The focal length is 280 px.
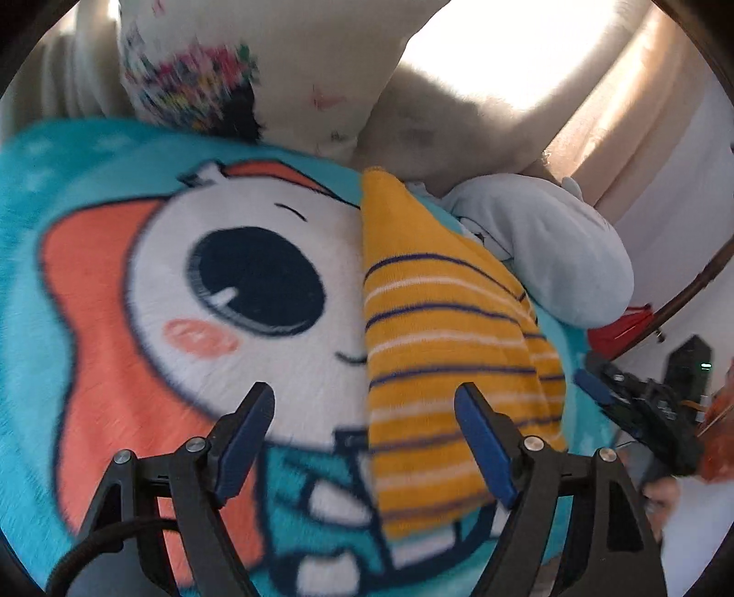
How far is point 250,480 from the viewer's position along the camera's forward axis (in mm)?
118

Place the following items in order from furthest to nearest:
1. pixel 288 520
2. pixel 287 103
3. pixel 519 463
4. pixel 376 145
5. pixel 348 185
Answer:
pixel 376 145
pixel 348 185
pixel 287 103
pixel 288 520
pixel 519 463

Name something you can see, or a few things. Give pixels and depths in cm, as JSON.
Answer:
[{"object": "folded yellow striped garment", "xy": [440, 340], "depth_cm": 16.6}, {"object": "cartoon blanket", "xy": [152, 294], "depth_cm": 14.5}, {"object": "pale blue cushion", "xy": [550, 256], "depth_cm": 33.5}]

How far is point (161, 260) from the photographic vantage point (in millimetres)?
160

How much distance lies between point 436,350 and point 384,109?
0.35 meters

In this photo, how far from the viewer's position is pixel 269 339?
6.71 inches

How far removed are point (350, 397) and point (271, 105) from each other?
288mm

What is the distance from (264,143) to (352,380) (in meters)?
0.28

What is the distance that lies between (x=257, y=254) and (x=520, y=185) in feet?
1.26

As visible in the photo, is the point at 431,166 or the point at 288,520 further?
the point at 431,166

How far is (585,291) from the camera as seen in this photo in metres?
0.33

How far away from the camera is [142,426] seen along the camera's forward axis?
0.10 m

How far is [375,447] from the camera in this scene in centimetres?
14.3

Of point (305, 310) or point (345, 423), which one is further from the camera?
point (305, 310)

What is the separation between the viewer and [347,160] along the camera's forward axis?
357mm

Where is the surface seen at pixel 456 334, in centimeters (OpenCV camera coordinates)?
(5.7, 1.6, 17.0)

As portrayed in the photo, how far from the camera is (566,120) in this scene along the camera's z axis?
0.29 metres

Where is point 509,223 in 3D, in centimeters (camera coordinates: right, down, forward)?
(21.0, -12.2, 35.6)
